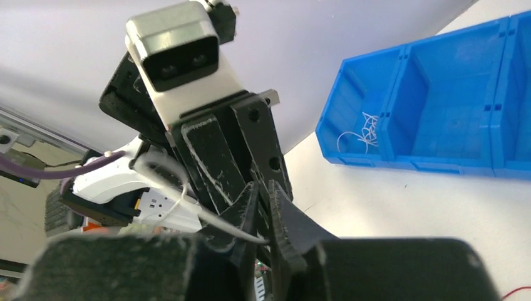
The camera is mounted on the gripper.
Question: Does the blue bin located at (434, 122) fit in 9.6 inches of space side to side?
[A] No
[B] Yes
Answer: B

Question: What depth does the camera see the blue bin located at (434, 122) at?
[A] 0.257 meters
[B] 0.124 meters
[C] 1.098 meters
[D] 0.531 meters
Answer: D

